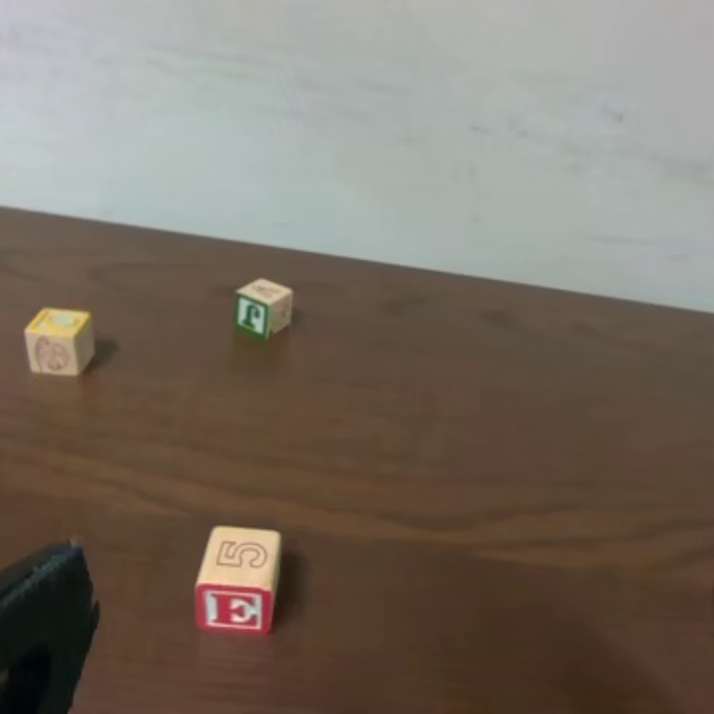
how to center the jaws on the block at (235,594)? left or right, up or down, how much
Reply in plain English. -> Slide 6.4 centimeters left and 12.1 centimeters down.
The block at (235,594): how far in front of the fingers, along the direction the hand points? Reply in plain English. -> That'd be 12.0 centimeters.
